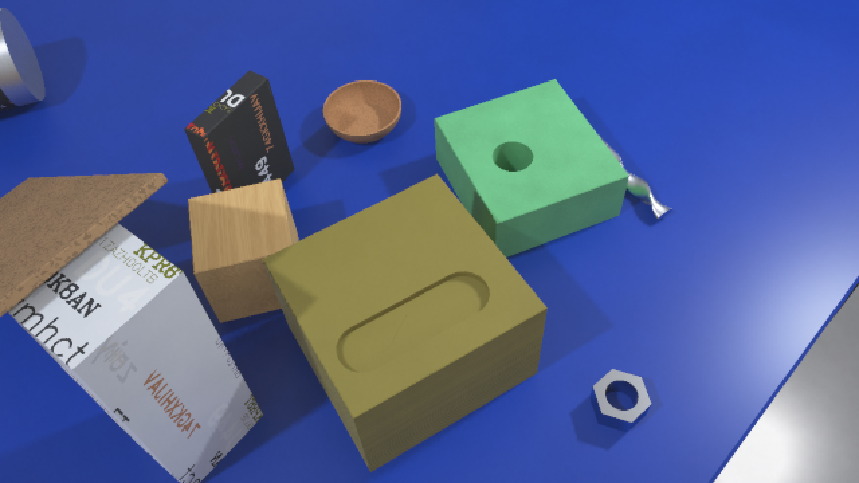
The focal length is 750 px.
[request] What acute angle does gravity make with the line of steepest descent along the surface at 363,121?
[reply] Around 90°.
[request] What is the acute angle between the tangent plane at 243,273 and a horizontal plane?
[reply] Around 90°.
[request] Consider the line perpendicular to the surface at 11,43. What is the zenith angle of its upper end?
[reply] Around 90°.
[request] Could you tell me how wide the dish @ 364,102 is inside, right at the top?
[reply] Around 2.0 inches.
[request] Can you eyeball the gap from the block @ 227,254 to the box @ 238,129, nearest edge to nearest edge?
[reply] Around 0.6 inches.
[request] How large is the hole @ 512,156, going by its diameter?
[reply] Around 1.0 inches.
